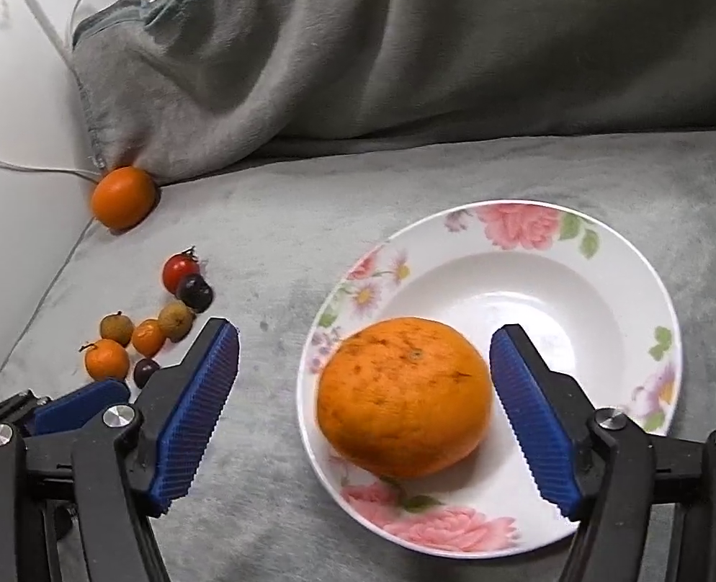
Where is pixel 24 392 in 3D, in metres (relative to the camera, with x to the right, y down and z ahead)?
(-0.186, 0.067, 0.195)

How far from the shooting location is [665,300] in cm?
16.3

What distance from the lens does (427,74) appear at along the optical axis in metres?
0.277

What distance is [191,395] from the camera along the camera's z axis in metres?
0.087

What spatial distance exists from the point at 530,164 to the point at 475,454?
0.645 feet

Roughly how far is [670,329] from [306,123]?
319mm

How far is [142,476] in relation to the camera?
0.067m

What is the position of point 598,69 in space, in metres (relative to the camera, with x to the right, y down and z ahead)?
(0.162, -0.140, 0.236)

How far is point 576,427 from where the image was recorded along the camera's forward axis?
0.077m

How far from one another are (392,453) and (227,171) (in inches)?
13.81

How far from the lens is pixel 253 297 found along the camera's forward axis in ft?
1.018

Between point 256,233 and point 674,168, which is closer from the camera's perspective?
point 674,168

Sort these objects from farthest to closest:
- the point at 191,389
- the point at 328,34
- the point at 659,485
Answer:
the point at 328,34 > the point at 191,389 > the point at 659,485

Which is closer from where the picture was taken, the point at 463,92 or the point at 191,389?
the point at 191,389

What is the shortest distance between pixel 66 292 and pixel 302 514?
0.379m

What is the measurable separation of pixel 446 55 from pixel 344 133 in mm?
126

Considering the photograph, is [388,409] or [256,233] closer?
[388,409]

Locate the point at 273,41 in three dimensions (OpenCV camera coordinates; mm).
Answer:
(-69, -195, 307)

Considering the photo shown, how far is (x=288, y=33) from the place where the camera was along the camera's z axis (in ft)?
0.955

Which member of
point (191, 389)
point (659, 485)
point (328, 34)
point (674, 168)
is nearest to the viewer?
point (659, 485)

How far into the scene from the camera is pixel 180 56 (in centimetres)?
31.7

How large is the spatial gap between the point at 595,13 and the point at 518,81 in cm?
7.5

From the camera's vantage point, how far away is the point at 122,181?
0.417 metres
